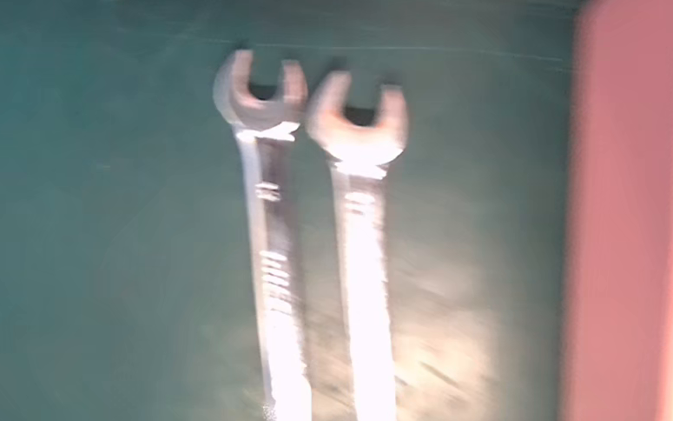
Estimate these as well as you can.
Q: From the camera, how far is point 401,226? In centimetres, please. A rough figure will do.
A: Somewhere near 20 cm.
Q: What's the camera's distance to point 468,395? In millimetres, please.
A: Roughly 221 mm from the viewpoint.
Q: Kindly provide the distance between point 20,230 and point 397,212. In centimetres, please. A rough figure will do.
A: The distance is about 12 cm.
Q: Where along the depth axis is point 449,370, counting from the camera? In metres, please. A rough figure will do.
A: The camera is 0.22 m from point 449,370.
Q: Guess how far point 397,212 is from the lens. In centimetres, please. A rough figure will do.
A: The camera is 20 cm from point 397,212.
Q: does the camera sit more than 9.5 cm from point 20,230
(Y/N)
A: Y
